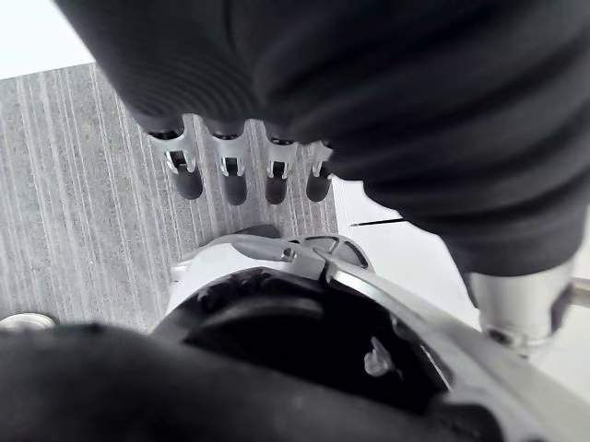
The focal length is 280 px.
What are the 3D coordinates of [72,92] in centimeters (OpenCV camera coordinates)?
(-47.0, -27.8, 56.8)

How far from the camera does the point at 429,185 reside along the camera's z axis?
68mm

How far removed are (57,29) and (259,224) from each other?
1.695 ft

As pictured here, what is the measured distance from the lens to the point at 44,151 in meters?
0.571

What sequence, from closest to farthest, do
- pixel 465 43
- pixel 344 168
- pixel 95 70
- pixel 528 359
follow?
pixel 465 43
pixel 344 168
pixel 528 359
pixel 95 70

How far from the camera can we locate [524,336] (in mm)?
93

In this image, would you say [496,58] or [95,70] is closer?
[496,58]

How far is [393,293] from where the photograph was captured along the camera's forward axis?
0.099 metres

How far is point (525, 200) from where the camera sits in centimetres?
6.3

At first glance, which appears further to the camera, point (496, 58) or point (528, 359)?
point (528, 359)

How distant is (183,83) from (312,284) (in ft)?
0.262

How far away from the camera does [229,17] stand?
55mm

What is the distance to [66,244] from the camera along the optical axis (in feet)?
1.912

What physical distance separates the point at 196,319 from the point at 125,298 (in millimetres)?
611

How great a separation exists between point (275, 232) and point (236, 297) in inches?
19.73

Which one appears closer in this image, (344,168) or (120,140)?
(344,168)

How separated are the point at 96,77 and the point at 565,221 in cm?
75.9

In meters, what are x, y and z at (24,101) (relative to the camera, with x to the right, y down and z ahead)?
(-0.570, -0.261, 0.566)

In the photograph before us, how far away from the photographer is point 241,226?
1.964 ft

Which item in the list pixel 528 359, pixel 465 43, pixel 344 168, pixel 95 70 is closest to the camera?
pixel 465 43

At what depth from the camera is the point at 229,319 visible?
9.4cm

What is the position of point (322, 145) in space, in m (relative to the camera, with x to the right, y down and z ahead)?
(0.007, -0.031, 0.103)

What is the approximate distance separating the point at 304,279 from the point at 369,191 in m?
0.051
